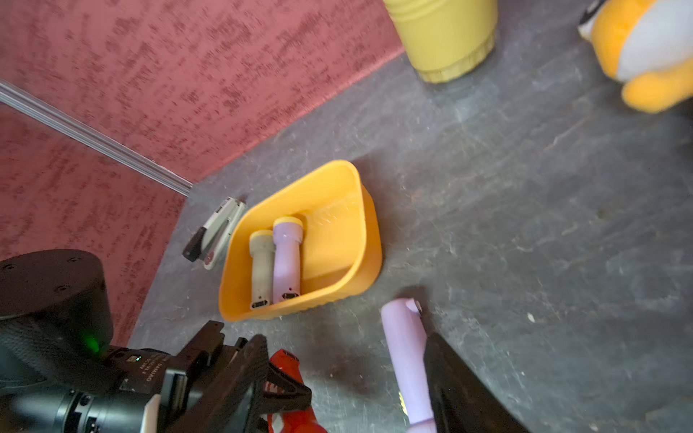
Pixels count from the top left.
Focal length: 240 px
[INFO] left/right shift for the pale green flashlight seen at <261, 262>: 125 mm left.
[INFO] lateral gap to the lilac flashlight seen at <287, 258>: 80 mm left.
[INFO] axial distance tip to the lilac flashlight seen at <287, 258>: 219 mm.
[INFO] jaw tip to the orange-yellow tray seen at <339, 175> distance: 260 mm.
